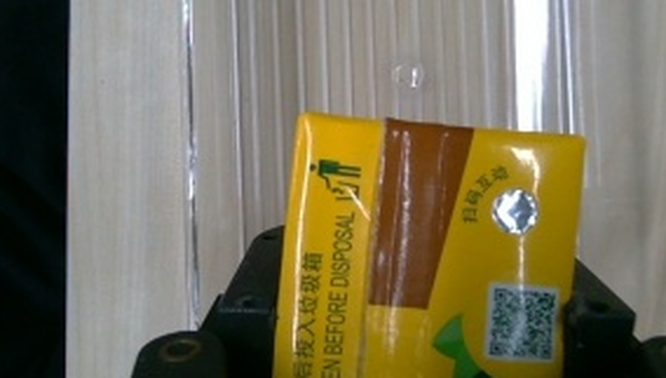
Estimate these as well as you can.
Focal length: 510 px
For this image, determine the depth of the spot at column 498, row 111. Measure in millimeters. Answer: 227 millimeters
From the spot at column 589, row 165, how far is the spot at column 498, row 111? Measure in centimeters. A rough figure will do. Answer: 5 centimeters
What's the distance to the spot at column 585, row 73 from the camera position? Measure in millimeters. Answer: 230 millimeters
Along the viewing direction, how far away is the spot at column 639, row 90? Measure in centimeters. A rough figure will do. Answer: 23 centimeters
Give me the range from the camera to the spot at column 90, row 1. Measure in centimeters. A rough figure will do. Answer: 22 centimeters
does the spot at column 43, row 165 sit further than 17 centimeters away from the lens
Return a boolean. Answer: true
